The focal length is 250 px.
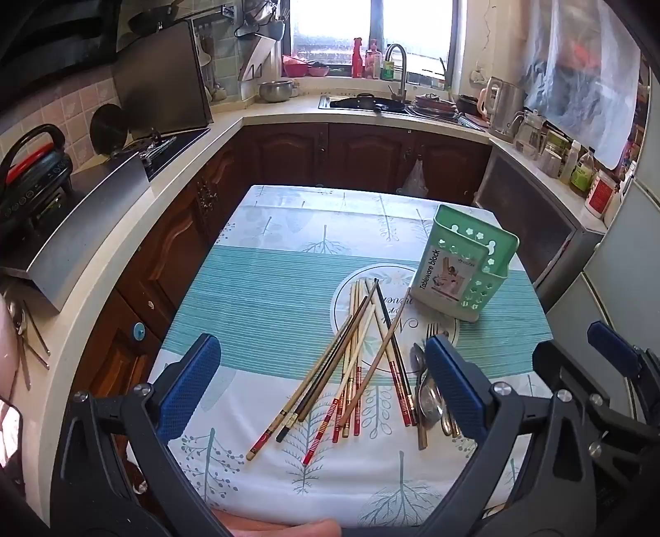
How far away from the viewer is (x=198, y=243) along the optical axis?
2.559 ft

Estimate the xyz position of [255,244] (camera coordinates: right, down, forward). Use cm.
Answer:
(-14.9, -3.3, 53.4)

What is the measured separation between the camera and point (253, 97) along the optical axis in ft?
3.459

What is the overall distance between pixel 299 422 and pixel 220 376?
0.137 meters

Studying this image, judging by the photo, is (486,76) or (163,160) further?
(486,76)

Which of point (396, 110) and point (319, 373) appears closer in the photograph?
point (319, 373)

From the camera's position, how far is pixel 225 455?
0.248 meters

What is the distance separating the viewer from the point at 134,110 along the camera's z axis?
2.293 feet

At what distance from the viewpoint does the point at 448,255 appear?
35.9 cm

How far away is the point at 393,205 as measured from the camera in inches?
25.75

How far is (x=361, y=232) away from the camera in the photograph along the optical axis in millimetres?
570

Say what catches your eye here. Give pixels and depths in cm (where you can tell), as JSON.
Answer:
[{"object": "fork", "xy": [432, 332]}, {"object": "patterned tablecloth", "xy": [264, 298], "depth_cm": 43.8}, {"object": "green perforated utensil holder", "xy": [466, 264], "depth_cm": 35.1}]

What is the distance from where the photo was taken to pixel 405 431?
11.11 inches

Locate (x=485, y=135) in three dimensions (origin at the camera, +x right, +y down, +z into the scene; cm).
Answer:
(75.2, -57.7, 89.8)

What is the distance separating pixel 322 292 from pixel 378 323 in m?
0.113

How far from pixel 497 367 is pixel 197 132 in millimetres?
1115

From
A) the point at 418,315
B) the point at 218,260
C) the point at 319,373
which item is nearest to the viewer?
the point at 319,373

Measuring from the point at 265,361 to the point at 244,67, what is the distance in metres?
1.133
